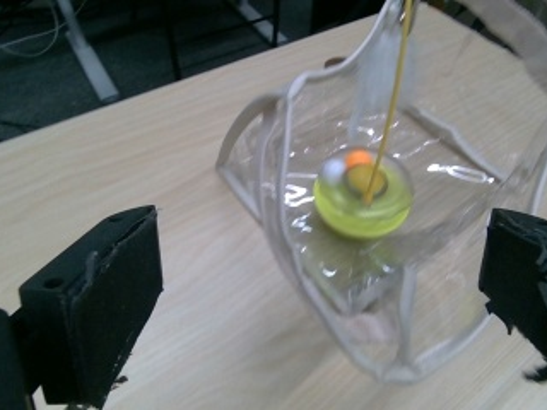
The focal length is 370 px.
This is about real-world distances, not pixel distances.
Please estimate how far pixel (129, 378) lies from pixel (315, 265). Reply in plain English.
Around 17.1 cm.
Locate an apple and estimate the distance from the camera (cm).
This image doesn't seem to have an apple in it.
Point to the bag, then give the depth in cm.
(404, 257), 32.8 cm
